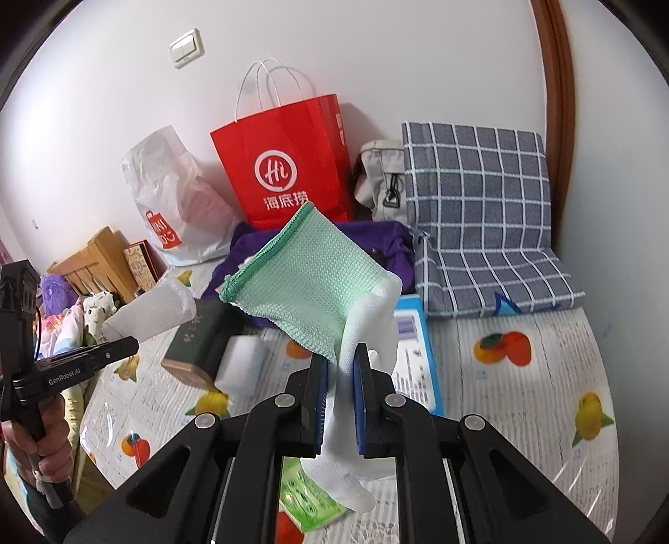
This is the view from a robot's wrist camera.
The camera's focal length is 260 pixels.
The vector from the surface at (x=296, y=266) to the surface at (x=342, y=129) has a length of 45.1 centimeters.
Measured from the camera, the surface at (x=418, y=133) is 33.8 centimeters away.
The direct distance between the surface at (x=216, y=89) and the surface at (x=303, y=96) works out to 21.4 centimeters.
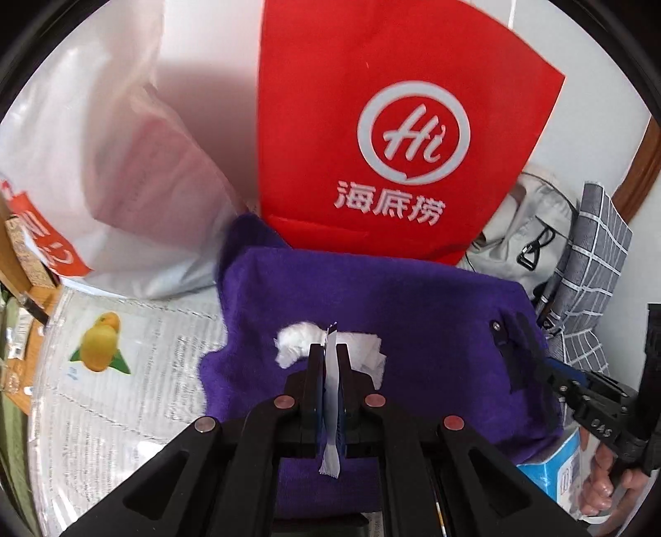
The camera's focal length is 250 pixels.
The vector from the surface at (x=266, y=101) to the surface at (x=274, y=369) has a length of 19.4 centimeters.
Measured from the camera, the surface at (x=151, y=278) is 17.6 centimeters away.
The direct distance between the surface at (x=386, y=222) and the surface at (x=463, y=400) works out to 18.7 centimeters.
